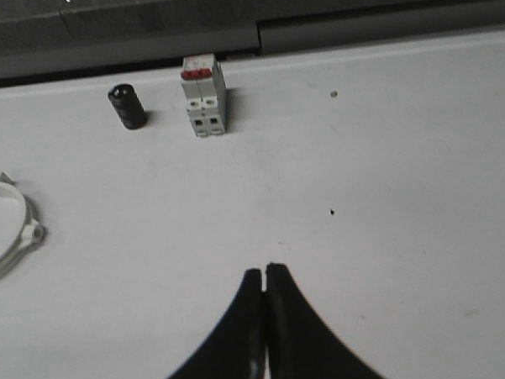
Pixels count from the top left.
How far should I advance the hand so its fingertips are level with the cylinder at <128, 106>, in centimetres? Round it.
38 centimetres
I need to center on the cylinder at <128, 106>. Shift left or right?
left
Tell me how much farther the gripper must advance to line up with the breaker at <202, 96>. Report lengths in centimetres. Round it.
36 centimetres
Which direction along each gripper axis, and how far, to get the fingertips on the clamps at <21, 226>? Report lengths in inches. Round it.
9 inches left, then 4 inches down, then 11 inches forward
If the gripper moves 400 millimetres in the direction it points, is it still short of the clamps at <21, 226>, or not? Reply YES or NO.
NO
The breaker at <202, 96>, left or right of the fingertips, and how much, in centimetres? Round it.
7 centimetres left
